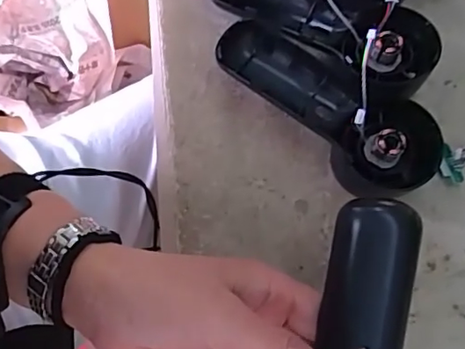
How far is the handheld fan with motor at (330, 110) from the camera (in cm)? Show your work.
Opposite edges: (243, 21), (415, 189)
Real size ≈ 15.5 cm
Size in the image = √((415 - 243)² + (189 - 21)²) = 240 px
Focal length ≈ 550 px
Depth = focal length · real size / size in the image = 550 · 15.5 / 240 = 35.5 cm
